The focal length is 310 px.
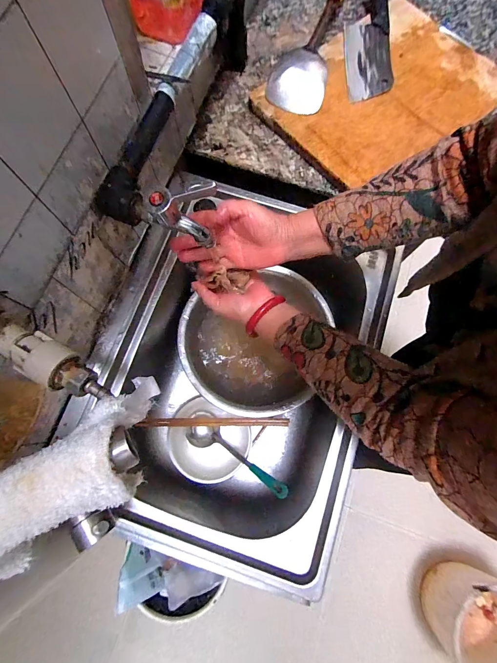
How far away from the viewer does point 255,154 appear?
52.2 centimetres

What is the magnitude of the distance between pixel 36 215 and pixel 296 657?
1322mm

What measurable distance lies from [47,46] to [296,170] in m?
0.36

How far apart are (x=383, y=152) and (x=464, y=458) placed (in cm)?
47.7

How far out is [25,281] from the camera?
0.973ft

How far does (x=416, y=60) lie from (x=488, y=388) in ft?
2.05

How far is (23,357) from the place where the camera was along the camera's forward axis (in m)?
0.25

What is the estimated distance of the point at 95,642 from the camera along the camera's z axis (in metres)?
1.02

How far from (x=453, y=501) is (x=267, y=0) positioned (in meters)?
0.87

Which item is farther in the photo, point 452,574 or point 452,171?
point 452,574

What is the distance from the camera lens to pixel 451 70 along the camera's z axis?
1.794 feet

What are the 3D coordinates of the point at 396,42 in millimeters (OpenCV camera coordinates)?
(267, -524, 562)

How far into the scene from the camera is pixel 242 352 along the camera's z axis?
0.60 meters

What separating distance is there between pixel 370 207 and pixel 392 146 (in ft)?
0.80

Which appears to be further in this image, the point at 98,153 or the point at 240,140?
the point at 240,140

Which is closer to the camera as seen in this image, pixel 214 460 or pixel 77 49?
pixel 77 49

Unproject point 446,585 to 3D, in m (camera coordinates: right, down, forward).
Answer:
(0.589, 0.756, 0.924)

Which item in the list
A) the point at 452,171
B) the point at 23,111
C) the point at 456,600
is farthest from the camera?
the point at 456,600

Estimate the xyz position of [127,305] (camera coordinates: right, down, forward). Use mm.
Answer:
(-184, -40, 472)

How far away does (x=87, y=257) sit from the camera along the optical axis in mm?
372

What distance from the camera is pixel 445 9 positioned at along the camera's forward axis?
1.997 feet

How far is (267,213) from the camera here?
376mm

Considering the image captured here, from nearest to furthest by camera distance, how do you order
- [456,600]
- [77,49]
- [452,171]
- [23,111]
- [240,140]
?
[23,111] < [77,49] < [452,171] < [240,140] < [456,600]
